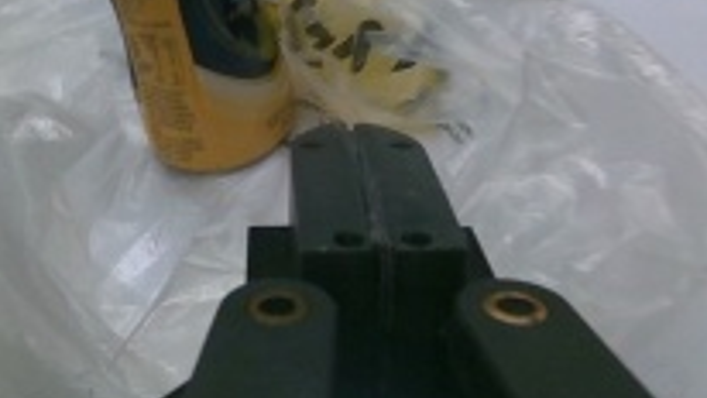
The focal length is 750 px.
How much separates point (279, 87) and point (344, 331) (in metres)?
0.199

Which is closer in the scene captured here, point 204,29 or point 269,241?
point 269,241

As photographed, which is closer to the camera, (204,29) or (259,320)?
(259,320)

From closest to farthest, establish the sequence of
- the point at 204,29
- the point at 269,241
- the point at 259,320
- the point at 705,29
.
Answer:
the point at 259,320 → the point at 269,241 → the point at 204,29 → the point at 705,29

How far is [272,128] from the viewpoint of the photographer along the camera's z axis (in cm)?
27.4

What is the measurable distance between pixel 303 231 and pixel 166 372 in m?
0.152

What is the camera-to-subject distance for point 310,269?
3.18 inches

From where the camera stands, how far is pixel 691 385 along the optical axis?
20.9cm

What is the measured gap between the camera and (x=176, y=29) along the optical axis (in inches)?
9.10

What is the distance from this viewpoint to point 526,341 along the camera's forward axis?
0.221 feet

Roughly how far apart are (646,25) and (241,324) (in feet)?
0.975

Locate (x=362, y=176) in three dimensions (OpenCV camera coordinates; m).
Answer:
(0.001, -0.003, 0.097)

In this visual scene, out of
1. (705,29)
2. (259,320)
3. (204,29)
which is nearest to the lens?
(259,320)

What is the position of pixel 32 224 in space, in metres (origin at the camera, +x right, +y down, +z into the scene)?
(-0.112, 0.009, 0.253)

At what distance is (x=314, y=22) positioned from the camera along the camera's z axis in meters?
0.273

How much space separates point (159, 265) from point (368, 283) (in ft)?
0.593

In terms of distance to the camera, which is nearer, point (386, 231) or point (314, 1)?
point (386, 231)

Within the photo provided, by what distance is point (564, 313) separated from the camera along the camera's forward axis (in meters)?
0.072

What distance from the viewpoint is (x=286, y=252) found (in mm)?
88

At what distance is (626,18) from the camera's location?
32.6 centimetres

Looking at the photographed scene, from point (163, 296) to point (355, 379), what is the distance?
0.558 ft

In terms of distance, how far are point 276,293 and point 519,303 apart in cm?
2.3

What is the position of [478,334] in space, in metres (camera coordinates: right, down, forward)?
(0.011, 0.012, 0.068)
